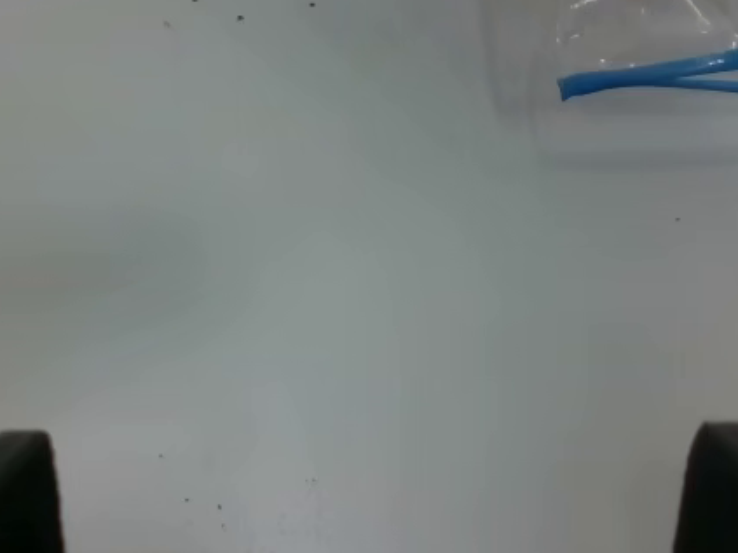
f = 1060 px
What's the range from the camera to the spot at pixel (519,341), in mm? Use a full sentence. The spot at pixel (519,341) is at a depth of 403 mm.
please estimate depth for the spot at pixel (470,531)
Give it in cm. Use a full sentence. Relative to the camera, the spot at pixel (470,531) sits at a depth of 35.8 cm.
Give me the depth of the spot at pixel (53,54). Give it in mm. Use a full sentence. The depth of the spot at pixel (53,54) is 484 mm.
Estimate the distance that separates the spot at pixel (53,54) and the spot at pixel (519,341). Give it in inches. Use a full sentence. Measured point to point, the spot at pixel (53,54) and the spot at pixel (519,341) are 9.9 in apart.
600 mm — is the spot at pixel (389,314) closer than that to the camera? Yes.
